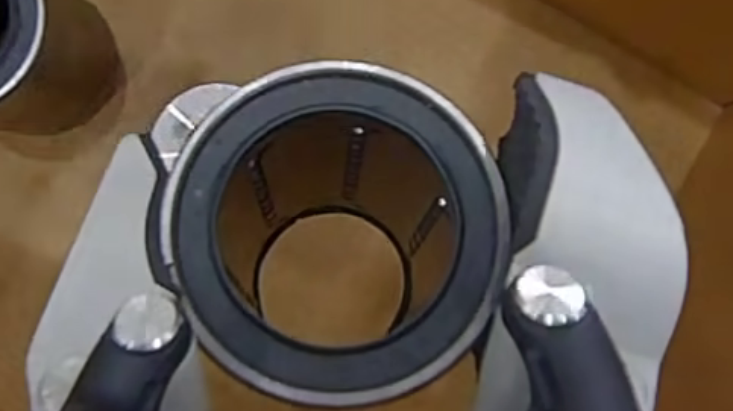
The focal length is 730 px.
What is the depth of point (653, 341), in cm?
8.4
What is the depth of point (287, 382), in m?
0.096
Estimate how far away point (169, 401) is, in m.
0.085
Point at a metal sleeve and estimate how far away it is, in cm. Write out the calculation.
Position in the image: (477, 237)
Opposite edges: (271, 73), (394, 399)
Size in the image = √((394 − 271)² + (399 − 73)²) = 348 px
Actual size ≈ 4.9 cm
Distance from the camera = focal length × actual size / size in the image = 730 × 4.9 / 348 = 10.3 cm
